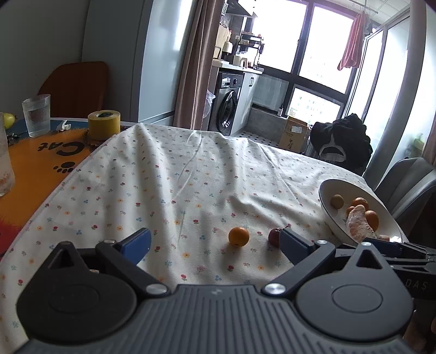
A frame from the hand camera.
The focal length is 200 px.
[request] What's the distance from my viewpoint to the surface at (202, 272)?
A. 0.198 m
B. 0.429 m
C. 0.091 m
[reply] A. 0.198 m
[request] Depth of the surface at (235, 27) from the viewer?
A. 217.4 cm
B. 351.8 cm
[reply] A. 217.4 cm
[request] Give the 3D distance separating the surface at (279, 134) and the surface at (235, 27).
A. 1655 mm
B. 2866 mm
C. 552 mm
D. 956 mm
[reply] A. 1655 mm
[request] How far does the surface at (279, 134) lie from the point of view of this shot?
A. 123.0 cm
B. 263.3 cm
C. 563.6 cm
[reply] B. 263.3 cm
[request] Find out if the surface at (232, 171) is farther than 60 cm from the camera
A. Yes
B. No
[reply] B. No
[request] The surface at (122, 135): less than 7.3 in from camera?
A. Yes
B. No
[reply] B. No
